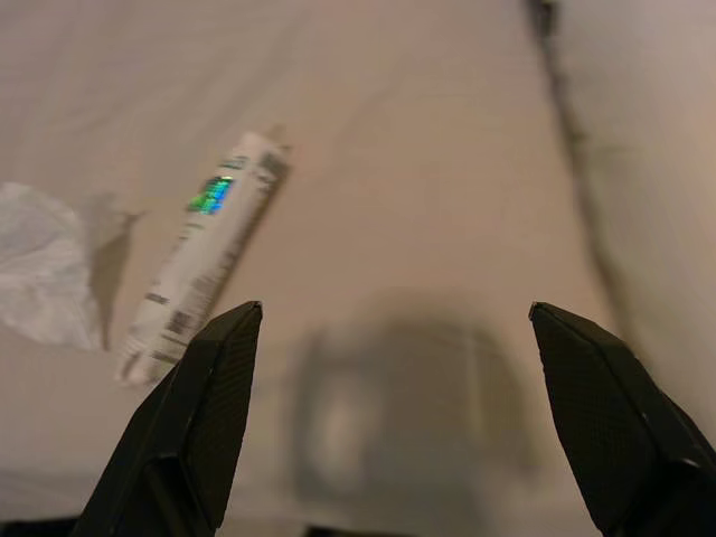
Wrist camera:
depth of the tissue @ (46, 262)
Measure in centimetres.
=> ~22 cm
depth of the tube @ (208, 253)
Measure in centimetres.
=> ~21 cm
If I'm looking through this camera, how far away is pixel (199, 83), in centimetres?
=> ~29 cm
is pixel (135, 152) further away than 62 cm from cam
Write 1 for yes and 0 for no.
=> 0
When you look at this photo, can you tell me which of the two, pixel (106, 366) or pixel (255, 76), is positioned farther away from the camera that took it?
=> pixel (255, 76)
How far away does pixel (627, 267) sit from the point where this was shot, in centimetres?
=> ~17 cm
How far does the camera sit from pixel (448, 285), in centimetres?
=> ~19 cm
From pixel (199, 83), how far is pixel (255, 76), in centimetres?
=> ~4 cm
